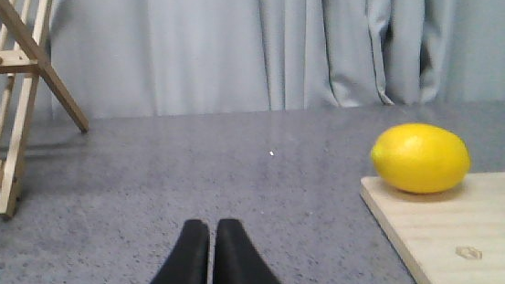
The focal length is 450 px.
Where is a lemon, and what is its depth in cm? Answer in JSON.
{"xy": [419, 159], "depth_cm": 38.6}
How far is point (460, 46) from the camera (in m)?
0.761
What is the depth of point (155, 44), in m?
0.765
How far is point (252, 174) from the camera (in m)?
0.526
